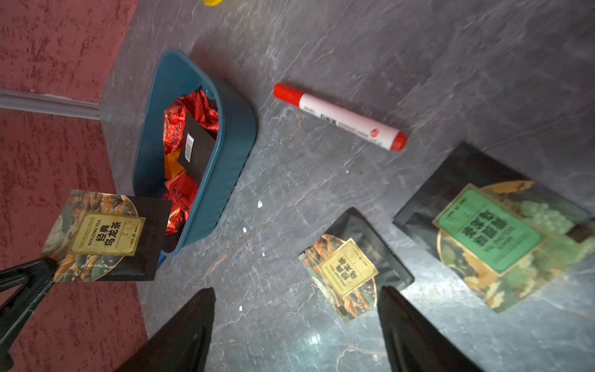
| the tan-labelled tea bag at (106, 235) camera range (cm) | 19.8 |
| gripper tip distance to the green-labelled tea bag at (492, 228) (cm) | 15.0 |
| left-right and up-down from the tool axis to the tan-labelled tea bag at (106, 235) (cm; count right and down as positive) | [-17.9, 4.2] |
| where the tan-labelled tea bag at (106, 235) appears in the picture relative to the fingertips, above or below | above |
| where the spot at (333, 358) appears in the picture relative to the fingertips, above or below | below |
